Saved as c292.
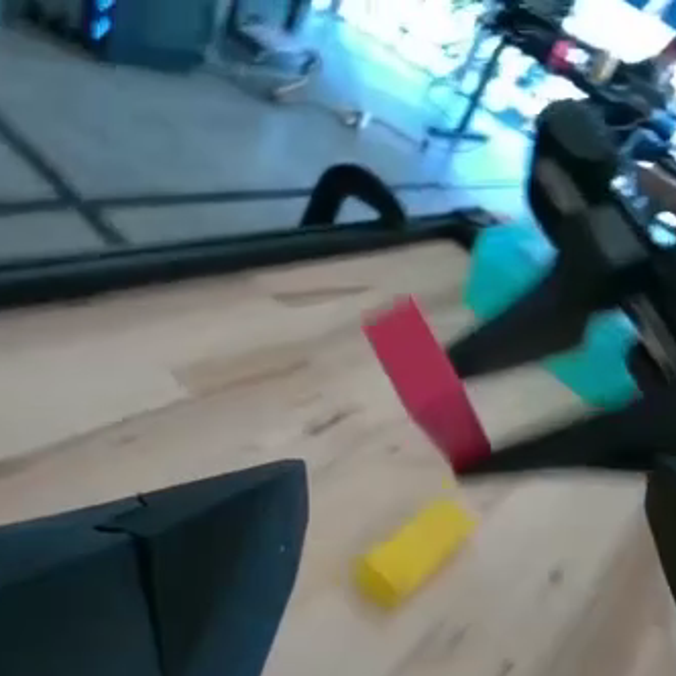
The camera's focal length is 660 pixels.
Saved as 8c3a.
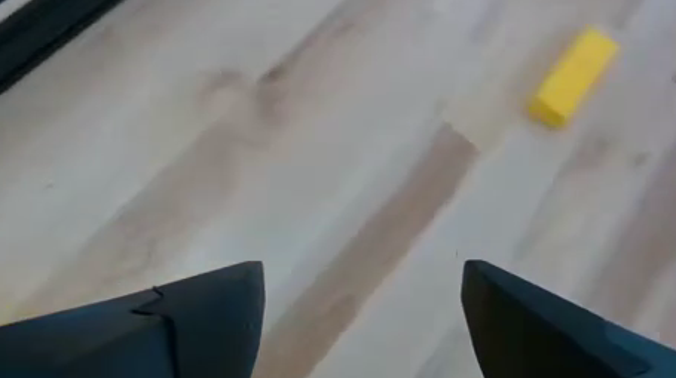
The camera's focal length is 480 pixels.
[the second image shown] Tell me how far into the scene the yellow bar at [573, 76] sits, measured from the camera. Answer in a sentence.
I'd say 304 mm.

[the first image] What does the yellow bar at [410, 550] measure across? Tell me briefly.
Approximately 28 mm.

